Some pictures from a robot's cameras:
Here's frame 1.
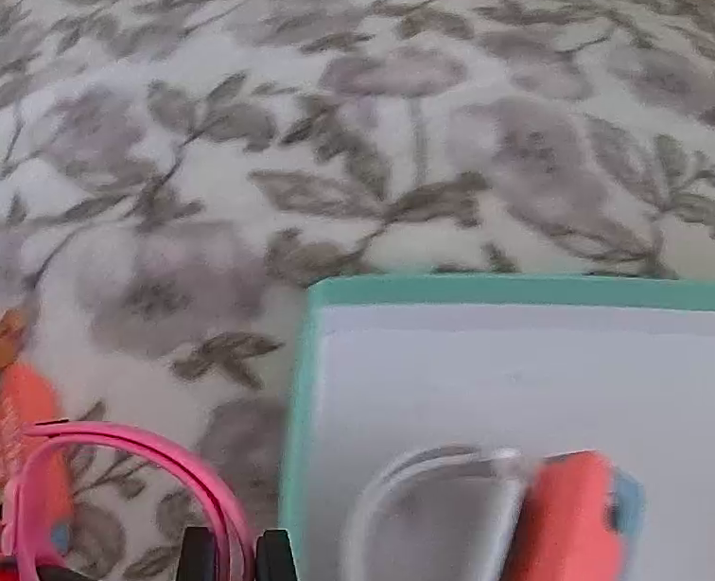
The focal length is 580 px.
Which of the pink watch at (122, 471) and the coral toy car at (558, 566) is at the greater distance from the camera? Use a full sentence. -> As for the pink watch at (122, 471) and the coral toy car at (558, 566), the farther away is the pink watch.
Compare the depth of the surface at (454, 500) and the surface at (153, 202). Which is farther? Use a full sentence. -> Between the surface at (454, 500) and the surface at (153, 202), the object deeper in the scene is the surface at (153, 202).
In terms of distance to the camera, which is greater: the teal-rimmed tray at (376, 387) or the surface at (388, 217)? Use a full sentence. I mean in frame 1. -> Comparing the teal-rimmed tray at (376, 387) with the surface at (388, 217), the object at greater depth is the surface at (388, 217).
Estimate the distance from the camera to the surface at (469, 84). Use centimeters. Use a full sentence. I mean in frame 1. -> From the lens, the surface at (469, 84) is about 27.8cm away.
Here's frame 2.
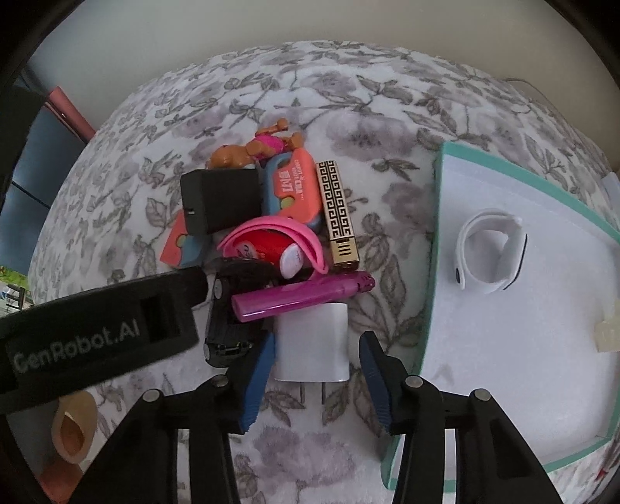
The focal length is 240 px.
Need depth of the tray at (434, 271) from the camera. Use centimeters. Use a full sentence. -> The camera is separated from the tray at (434, 271) by 12.6cm.
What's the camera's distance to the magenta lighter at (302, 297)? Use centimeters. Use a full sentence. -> The magenta lighter at (302, 297) lies at roughly 12.0cm from the camera.
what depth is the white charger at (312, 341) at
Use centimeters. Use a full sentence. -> The white charger at (312, 341) sits 12.1cm from the camera.
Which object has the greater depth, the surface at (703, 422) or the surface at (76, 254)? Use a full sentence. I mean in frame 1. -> Between the surface at (703, 422) and the surface at (76, 254), the object deeper in the scene is the surface at (76, 254).
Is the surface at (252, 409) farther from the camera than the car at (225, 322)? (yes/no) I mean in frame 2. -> no
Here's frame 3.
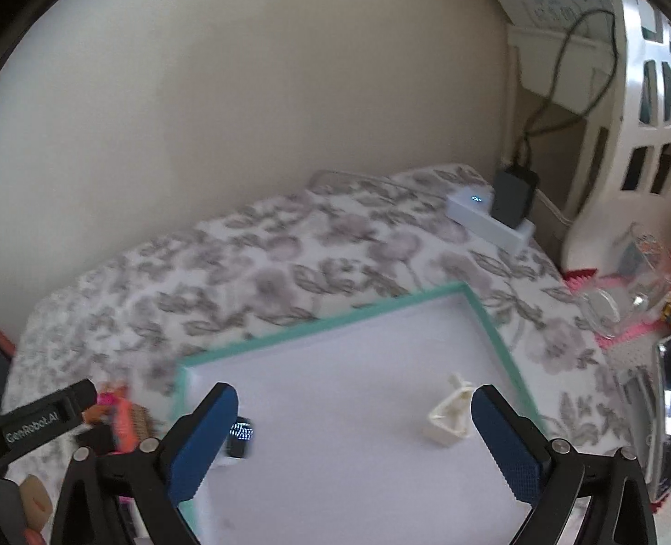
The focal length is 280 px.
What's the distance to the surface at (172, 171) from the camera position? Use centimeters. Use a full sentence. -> The distance between the camera and the surface at (172, 171) comes out to 43.9cm.
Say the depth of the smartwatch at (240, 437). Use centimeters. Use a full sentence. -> In camera coordinates, the smartwatch at (240, 437) has a depth of 19.7cm.
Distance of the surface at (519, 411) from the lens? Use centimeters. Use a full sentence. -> The z-distance from the camera to the surface at (519, 411) is 17.7cm.
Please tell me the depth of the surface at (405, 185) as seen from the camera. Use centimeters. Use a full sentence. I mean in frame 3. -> The surface at (405, 185) has a depth from the camera of 42.9cm.
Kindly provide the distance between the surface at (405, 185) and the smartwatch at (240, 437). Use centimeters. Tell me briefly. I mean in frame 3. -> Straight-line distance, the surface at (405, 185) to the smartwatch at (240, 437): 40.9cm.
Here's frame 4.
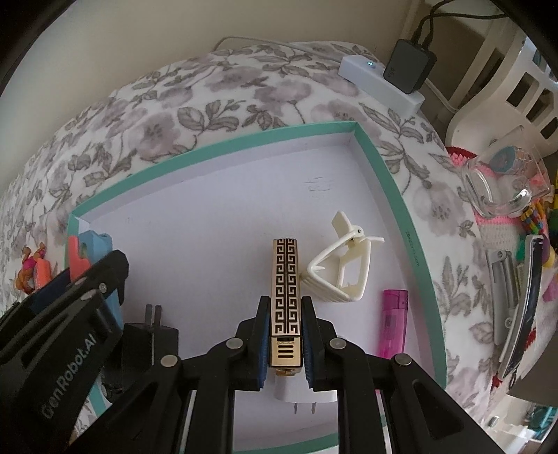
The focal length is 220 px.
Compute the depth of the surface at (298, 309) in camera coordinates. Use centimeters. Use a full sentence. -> The distance between the camera and the surface at (298, 309) comes out to 10.3cm.
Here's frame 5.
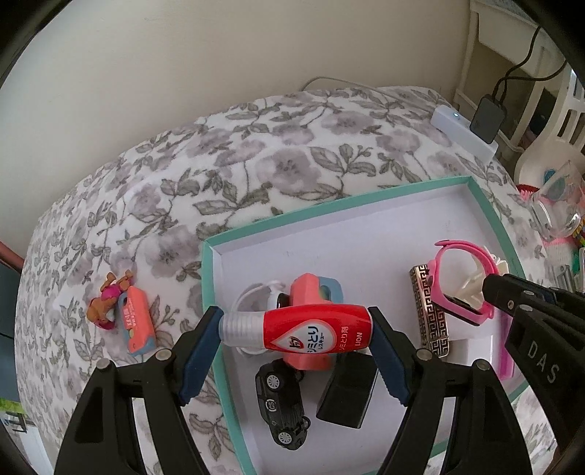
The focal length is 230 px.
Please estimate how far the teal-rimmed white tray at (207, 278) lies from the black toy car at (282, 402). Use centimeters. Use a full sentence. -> The real-world distance between the teal-rimmed white tray at (207, 278) and the black toy car at (282, 402) is approximately 11.8cm.
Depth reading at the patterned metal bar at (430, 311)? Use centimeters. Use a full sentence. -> The patterned metal bar at (430, 311) lies at roughly 15.3cm from the camera.
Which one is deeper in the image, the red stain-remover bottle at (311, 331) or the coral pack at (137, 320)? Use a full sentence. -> Looking at the coral pack at (137, 320) and the red stain-remover bottle at (311, 331), the one further back is the coral pack.
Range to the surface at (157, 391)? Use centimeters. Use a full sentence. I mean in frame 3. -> The surface at (157, 391) appears at a camera distance of 26.2cm.
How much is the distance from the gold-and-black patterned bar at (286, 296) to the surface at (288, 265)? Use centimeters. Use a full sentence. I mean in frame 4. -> The distance from the gold-and-black patterned bar at (286, 296) to the surface at (288, 265) is 1.8cm.
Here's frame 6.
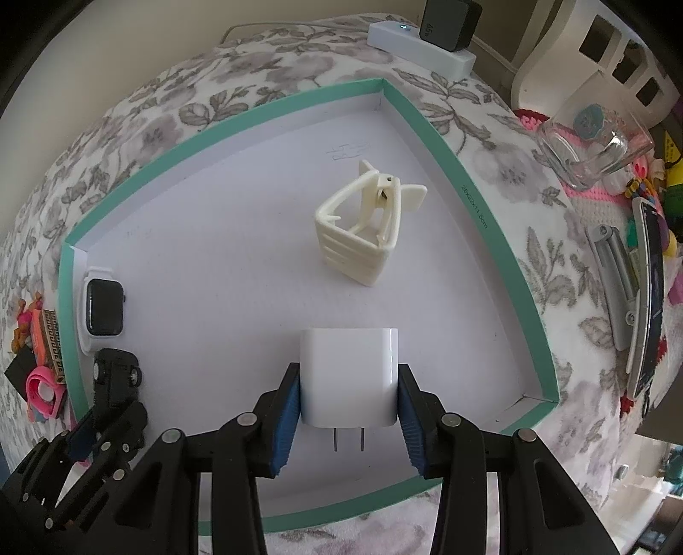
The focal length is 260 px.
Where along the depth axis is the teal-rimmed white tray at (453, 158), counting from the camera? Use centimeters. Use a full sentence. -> The estimated depth of the teal-rimmed white tray at (453, 158) from the camera is 12.4cm.
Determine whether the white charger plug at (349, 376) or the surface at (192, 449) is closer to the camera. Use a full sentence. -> Of the white charger plug at (349, 376) and the surface at (192, 449), the one in front from the camera's view is the surface at (192, 449).
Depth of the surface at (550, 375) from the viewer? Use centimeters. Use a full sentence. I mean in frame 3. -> The distance between the camera and the surface at (550, 375) comes out to 19.4cm.
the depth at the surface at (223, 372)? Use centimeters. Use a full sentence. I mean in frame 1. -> The picture puts the surface at (223, 372) at a depth of 20.3cm.
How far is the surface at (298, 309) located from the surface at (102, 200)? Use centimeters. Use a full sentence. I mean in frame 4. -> The 3D distance between the surface at (298, 309) and the surface at (102, 200) comes to 19.9cm.
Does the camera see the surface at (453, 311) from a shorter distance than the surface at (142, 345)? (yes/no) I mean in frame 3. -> yes
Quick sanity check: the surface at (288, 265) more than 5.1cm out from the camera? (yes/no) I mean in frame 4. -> yes
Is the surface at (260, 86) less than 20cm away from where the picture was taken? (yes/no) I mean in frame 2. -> no
